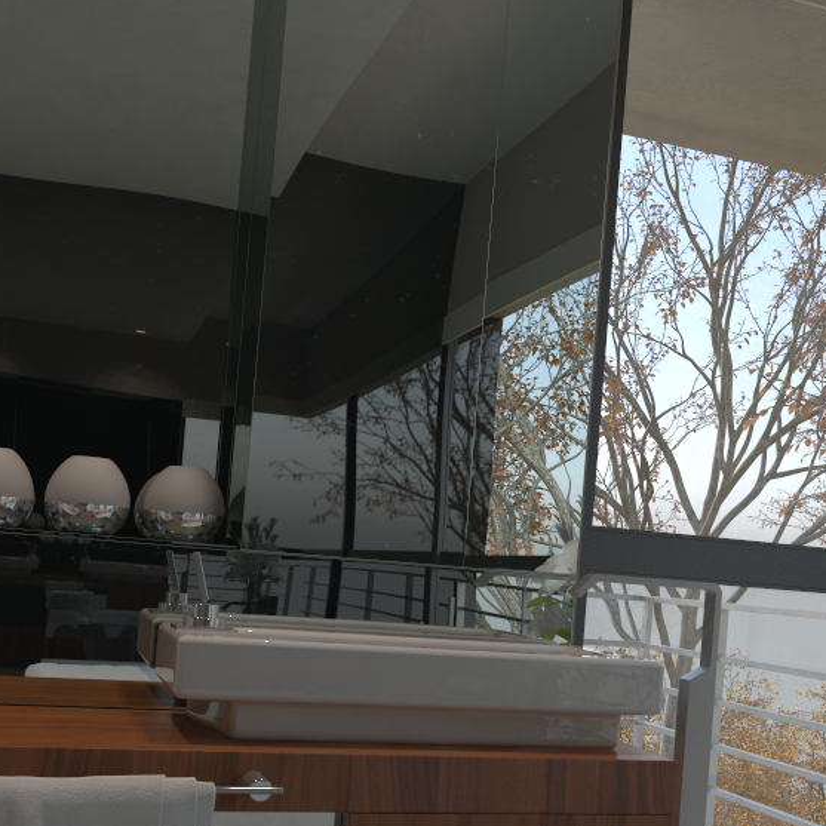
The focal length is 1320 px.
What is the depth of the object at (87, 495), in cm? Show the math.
Opposite edges: (44, 499), (130, 499)
Real size ≈ 14.6 cm
Size in pixels = 130 − 44 = 86 px
Distance = focal length × real size / size in pixels = 1320 × 14.6 / 86 = 224.1 cm
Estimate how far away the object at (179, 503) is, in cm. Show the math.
Opposite edges: (136, 505), (224, 504)
Real size ≈ 15.4 cm
Size in pixels = √((224 − 136)² + (505 − 504)²) = 88 px
Distance = focal length × real size / size in pixels = 1320 × 15.4 / 88 = 231.0 cm
